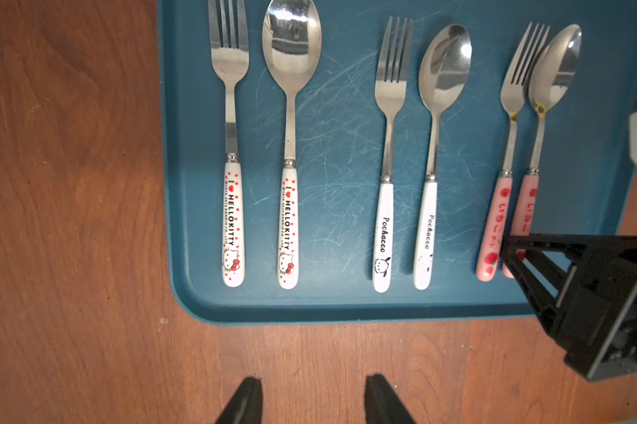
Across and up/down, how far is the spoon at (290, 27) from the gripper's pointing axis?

0.6 inches left and 4.4 inches up.

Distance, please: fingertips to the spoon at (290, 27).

6.8 inches.

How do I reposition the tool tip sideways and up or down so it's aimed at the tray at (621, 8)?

9.3 inches right and 5.2 inches up.

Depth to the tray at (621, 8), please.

8.4 inches.

